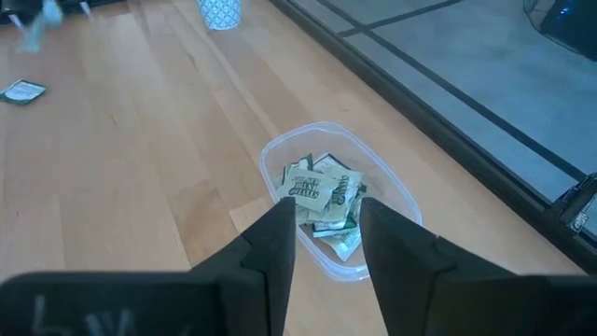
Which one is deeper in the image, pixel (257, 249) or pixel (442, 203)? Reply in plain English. It would be pixel (442, 203).
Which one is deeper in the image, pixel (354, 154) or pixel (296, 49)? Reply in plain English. It would be pixel (296, 49).
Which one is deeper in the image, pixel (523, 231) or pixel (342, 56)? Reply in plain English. It would be pixel (342, 56).
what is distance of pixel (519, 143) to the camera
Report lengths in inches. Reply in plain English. 57.0 inches from the camera.
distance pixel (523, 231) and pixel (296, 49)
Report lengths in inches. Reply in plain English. Best guess: 14.5 inches.
